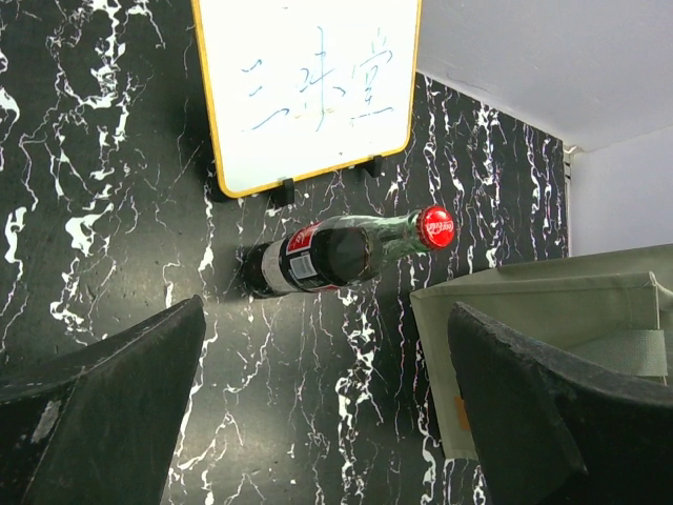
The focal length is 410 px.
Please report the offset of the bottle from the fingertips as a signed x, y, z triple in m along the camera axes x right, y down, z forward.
(0.010, -0.022, 0.169)

